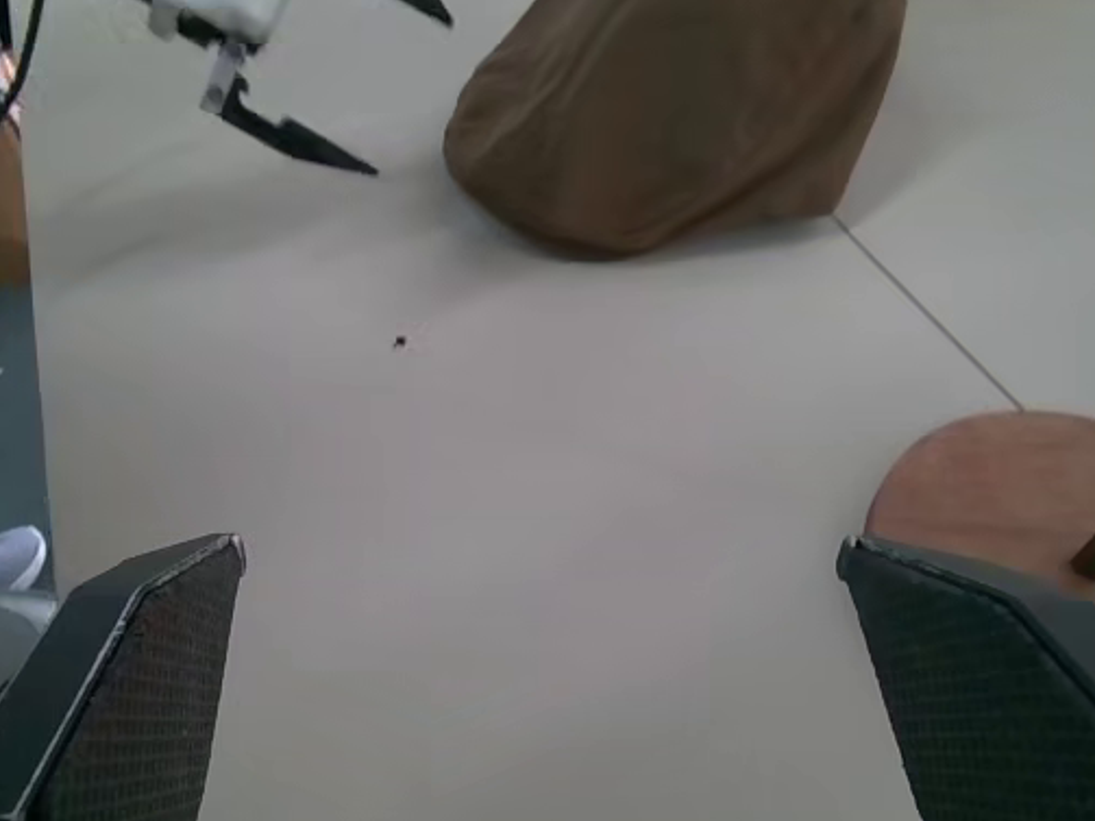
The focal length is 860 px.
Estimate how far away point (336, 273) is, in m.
0.42
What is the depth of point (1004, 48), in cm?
46.5
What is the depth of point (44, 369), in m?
0.40
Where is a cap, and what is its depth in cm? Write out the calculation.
Position in the image: (680, 96)
Endpoints: (451, 116), (876, 116)
Span in pixels = 876 − 451 = 425 px
Physical span ≈ 20.4 cm
Depth = focal length × physical span / span in pixels = 860 × 20.4 / 425 = 41.3 cm
